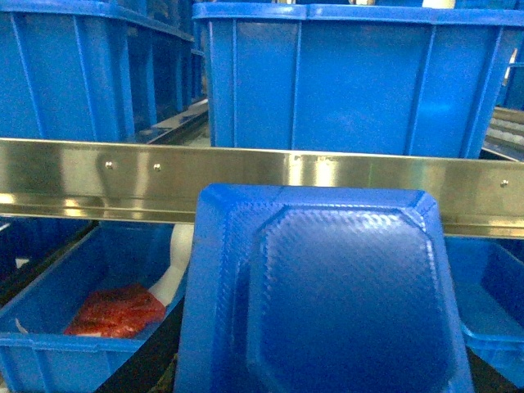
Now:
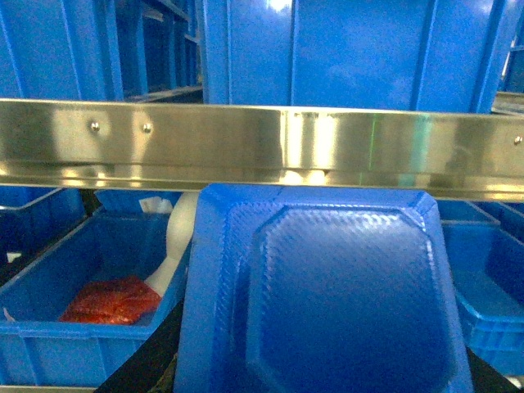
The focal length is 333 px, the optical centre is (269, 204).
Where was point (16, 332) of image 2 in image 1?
[29, 344]
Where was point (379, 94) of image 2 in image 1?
[375, 136]
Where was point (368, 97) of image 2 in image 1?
[365, 138]
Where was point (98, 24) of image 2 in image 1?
[113, 69]
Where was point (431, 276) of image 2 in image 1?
on the gripper
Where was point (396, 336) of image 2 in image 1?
on the gripper
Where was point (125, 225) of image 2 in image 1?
[130, 234]
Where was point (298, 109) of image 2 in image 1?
[298, 152]
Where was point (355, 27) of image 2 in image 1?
[353, 76]
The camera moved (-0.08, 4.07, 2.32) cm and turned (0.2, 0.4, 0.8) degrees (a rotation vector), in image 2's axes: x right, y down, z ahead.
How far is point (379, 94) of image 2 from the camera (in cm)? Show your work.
Match in image 1: (375, 136)
Lens distortion: small
Without the rotation = (375, 136) rotated by (-0.2, -0.4, -0.8) degrees = (371, 136)
Shift in y = 136 − 94 = 42 px
Pixels from centre = 136 − 204 = -68 px
Depth = (focal length × move down − pixels from centre × move ahead) / shift = (333 × 4.07 − (-68) × 2.32) / 42 = (1355.31 − (-157.76)) / 42 = 1513.07 / 42 = 36.0 cm
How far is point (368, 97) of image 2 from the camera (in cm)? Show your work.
Match in image 1: (365, 138)
Lens distortion: small
Without the rotation = (365, 138) rotated by (-0.2, -0.4, -0.8) degrees = (362, 138)
Shift in y = 138 − 97 = 41 px
Pixels from centre = 138 − 204 = -66 px
Depth = (focal length × move down − pixels from centre × move ahead) / shift = (333 × 4.07 − (-66) × 2.32) / 41 = (1355.31 − (-153.12)) / 41 = 1508.43 / 41 = 36.8 cm
